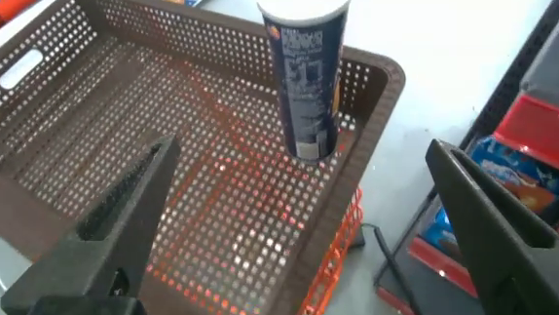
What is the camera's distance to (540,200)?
0.519 metres

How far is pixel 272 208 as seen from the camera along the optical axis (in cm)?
38.5

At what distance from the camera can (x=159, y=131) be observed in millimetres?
456

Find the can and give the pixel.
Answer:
(305, 74)

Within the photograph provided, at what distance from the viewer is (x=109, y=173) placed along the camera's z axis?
1.420 ft

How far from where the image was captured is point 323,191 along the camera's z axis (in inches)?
15.04

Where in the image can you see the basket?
(111, 103)

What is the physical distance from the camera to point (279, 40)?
0.225 metres

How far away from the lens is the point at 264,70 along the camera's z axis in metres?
0.446
